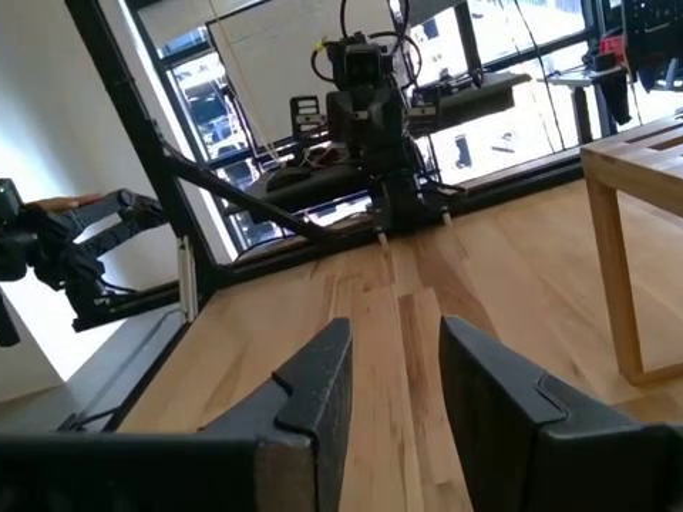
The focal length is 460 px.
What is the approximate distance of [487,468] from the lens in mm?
76

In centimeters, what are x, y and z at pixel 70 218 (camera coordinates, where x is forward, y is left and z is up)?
(83.5, 48.8, 6.8)

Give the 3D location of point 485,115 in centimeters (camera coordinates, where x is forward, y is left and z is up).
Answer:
(103.8, -32.9, 31.9)

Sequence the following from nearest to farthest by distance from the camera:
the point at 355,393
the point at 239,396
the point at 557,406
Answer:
the point at 557,406, the point at 355,393, the point at 239,396

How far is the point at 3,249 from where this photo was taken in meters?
0.725

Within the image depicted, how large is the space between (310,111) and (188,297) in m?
0.363

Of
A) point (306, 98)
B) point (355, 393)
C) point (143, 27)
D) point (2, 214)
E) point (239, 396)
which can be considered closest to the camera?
point (355, 393)

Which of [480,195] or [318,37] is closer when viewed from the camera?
[480,195]

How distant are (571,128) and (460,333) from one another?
3.213m

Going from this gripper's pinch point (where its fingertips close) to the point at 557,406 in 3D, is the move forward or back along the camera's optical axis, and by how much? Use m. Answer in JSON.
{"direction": "back", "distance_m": 0.046}

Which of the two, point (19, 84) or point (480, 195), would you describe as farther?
point (19, 84)

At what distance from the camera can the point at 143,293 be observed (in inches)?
34.58

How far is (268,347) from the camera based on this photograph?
551 millimetres

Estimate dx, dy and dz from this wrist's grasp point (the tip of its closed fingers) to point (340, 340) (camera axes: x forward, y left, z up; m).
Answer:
(-0.020, 0.013, 0.002)

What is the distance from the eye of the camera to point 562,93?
2.800 meters

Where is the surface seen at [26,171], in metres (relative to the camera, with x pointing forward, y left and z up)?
(3.093, 2.100, 0.564)

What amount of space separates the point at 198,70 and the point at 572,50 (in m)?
3.005

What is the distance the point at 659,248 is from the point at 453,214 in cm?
33.1

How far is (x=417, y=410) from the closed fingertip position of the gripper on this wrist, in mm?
282

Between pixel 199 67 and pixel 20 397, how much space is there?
2.648 meters

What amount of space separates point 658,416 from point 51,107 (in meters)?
3.989

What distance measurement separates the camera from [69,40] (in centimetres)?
317.8

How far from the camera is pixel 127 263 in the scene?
11.828ft

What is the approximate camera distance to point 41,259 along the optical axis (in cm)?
79.6

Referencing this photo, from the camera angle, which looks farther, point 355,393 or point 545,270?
point 545,270

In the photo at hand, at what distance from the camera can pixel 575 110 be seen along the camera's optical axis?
2.576 meters

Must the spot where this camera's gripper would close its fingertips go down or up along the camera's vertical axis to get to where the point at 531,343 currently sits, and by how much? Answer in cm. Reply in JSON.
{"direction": "down", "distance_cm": 5.7}
